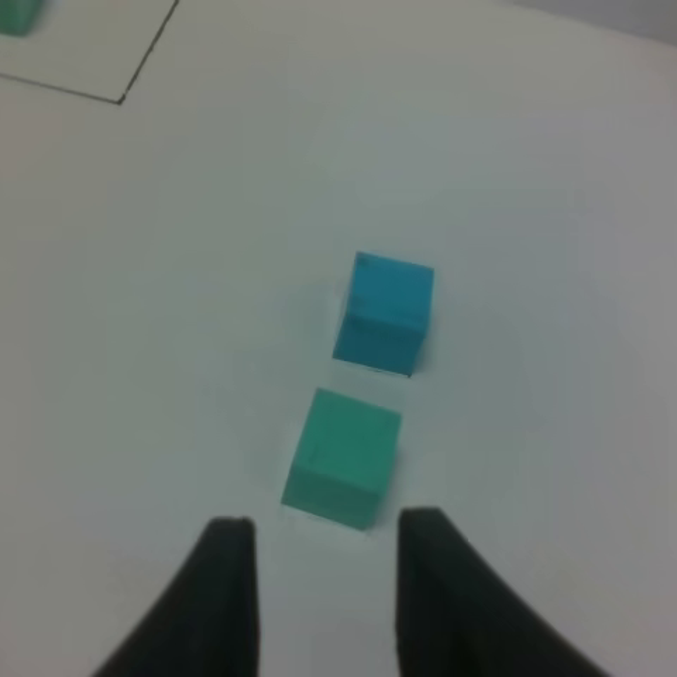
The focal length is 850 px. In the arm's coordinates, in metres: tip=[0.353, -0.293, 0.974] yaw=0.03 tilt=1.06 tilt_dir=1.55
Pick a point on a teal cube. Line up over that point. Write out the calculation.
Teal cube: pixel (344, 457)
Spot straight below the gripper: below the picture
Error right in the picture ≈ 0.040 m
Error up in the picture ≈ 0.134 m
Picture right, in the arm's axes = (cos(yaw), sin(yaw)) = (cos(0.03), sin(0.03)) = (1.000, 0.030)
Picture up, in the arm's axes = (-sin(yaw), cos(yaw)) = (-0.030, 1.000)
Move = error right × picture right + error up × picture up = 0.040 × (1.000, 0.030) + 0.134 × (-0.030, 1.000) = (0.036, 0.135) m
New position = tip + move = (0.353, -0.293) + (0.036, 0.135) = (0.389, -0.158) m
Distance to move = √(0.036² + 0.135²) = 0.140 m
Lined up already (within 0.02 m)? 0.140 ≥ 0.02, so no
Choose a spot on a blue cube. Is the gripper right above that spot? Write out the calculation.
Blue cube: pixel (388, 309)
Spot straight below the gripper: below the picture
Error right in the picture ≈ 0.064 m
Error up in the picture ≈ 0.215 m
Picture right, in the arm's axes = (cos(yaw), sin(yaw)) = (cos(0.03), sin(0.03)) = (1.000, 0.030)
Picture up, in the arm's axes = (-sin(yaw), cos(yaw)) = (-0.030, 1.000)
Move = error right × picture right + error up × picture up = 0.064 × (1.000, 0.030) + 0.215 × (-0.030, 1.000) = (0.058, 0.217) m
New position = tip + move = (0.353, -0.293) + (0.058, 0.217) = (0.411, -0.076) m
Distance to move = √(0.058² + 0.217²) = 0.225 m
Lined up (within 0.02 m)? 0.225 ≥ 0.02, so no
